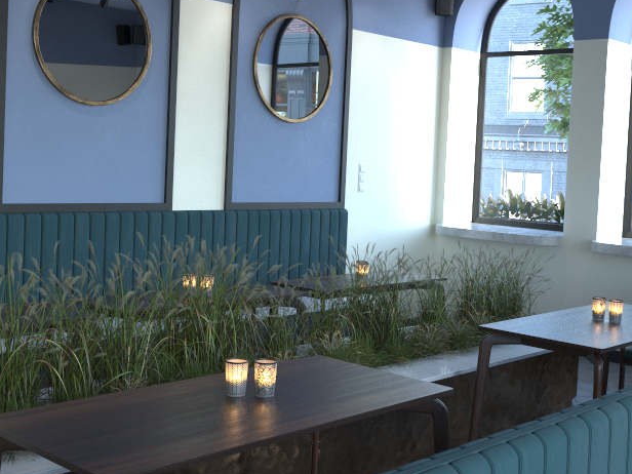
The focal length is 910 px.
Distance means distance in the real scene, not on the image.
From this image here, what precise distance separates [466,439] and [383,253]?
330 cm

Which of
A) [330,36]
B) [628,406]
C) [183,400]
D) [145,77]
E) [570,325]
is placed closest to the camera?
[628,406]

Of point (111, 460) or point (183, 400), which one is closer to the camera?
point (111, 460)

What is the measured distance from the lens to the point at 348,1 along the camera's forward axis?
7.57m

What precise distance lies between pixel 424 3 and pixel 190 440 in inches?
254

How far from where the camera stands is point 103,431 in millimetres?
2709

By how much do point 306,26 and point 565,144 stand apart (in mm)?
2702

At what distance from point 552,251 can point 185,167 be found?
10.8 ft

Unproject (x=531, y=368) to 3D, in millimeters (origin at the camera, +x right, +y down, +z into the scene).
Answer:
(1311, 800, 5484)

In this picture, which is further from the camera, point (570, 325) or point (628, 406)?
point (570, 325)

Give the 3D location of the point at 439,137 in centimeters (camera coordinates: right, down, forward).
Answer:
(119, -95, 864)

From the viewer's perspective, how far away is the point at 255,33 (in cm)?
693

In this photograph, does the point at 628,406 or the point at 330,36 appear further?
the point at 330,36

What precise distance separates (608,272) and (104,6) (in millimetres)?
4465

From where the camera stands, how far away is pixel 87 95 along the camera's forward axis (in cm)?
597

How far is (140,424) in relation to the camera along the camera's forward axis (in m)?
2.79

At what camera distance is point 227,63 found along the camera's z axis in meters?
6.76

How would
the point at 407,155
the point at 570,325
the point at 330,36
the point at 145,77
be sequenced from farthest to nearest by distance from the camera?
1. the point at 407,155
2. the point at 330,36
3. the point at 145,77
4. the point at 570,325

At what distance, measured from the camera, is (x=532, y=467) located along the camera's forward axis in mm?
2086

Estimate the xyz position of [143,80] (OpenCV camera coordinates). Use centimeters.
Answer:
(-118, -107, 627)

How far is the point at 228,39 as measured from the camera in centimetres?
675

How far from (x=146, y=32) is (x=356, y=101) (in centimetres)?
218

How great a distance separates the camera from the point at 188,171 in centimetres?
661
